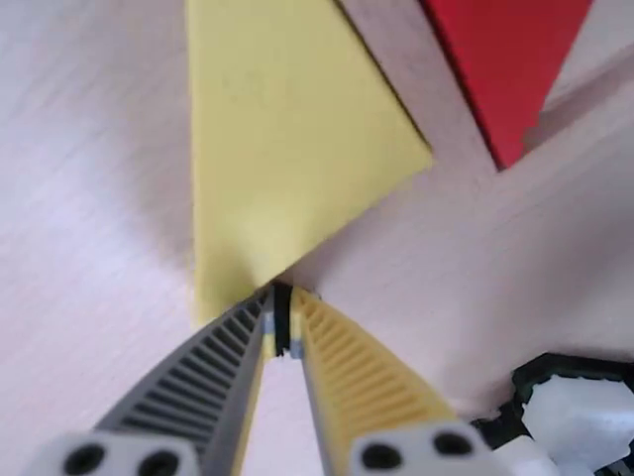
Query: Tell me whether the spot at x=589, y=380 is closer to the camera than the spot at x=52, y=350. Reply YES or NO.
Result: NO
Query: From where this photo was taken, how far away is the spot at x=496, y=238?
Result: 12.6 cm
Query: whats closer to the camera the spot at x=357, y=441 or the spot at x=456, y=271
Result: the spot at x=357, y=441
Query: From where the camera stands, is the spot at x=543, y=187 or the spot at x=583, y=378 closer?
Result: the spot at x=543, y=187
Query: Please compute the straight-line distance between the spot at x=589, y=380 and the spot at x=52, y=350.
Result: 19.2 cm
